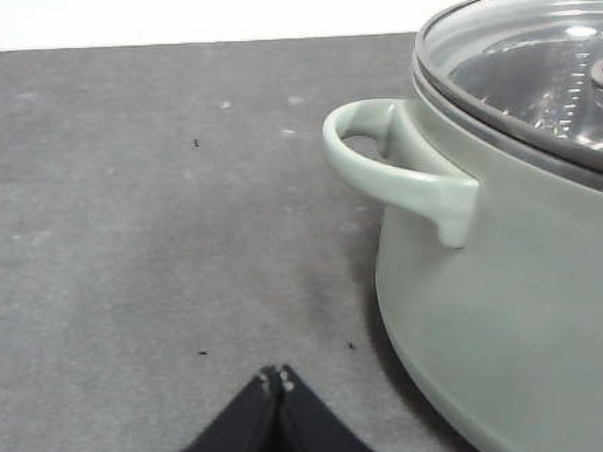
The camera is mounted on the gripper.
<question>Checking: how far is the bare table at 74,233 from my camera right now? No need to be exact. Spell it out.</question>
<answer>thirty-eight centimetres</answer>
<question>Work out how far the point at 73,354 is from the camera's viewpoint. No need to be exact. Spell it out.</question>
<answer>twenty-nine centimetres</answer>
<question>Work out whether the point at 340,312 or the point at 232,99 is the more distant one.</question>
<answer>the point at 232,99</answer>
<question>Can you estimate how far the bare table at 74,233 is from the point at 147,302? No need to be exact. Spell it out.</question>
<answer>nine centimetres</answer>
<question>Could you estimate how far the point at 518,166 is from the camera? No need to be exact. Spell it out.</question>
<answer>eighteen centimetres</answer>
